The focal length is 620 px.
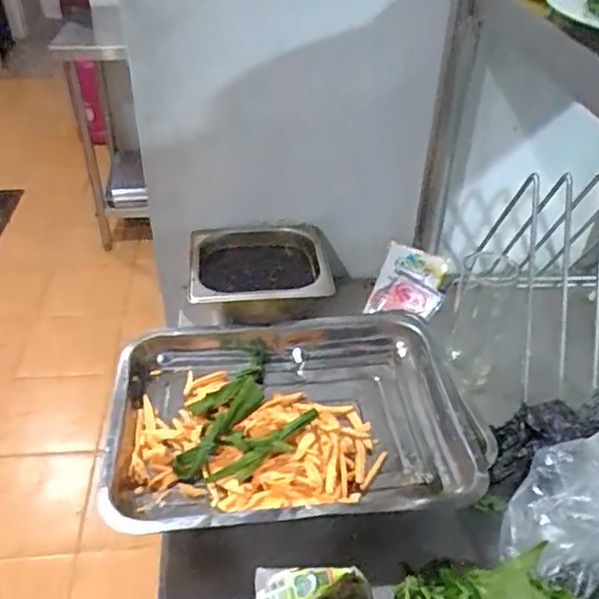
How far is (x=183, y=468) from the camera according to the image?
1.935ft

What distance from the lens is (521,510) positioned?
0.583m

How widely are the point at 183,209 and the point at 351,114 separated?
25.7 centimetres

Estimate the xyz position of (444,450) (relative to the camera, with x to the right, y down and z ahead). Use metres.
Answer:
(0.143, 0.149, 0.612)

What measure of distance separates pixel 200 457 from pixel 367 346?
235mm

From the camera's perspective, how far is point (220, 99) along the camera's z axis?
716 mm

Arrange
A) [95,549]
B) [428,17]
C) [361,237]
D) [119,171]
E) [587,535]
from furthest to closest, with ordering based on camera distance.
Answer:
1. [119,171]
2. [95,549]
3. [361,237]
4. [428,17]
5. [587,535]

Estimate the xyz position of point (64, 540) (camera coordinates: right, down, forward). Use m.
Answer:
(-0.605, 0.623, 1.598)

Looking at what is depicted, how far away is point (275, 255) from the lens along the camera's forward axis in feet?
2.742

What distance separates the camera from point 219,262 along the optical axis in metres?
0.841

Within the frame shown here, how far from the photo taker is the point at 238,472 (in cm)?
58.0

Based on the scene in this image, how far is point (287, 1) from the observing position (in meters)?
0.677

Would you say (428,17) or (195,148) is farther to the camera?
(195,148)

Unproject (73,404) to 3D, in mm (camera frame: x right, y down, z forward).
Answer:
(-661, 309, 1814)

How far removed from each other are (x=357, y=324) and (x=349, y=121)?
0.255m

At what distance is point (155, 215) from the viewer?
0.826 metres

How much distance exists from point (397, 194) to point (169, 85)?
0.346 metres

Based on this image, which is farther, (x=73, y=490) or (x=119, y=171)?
(x=119, y=171)

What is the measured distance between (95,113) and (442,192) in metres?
2.329

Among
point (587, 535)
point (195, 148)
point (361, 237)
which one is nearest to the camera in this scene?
point (587, 535)

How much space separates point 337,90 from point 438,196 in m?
0.181

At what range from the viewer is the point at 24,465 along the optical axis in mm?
1703
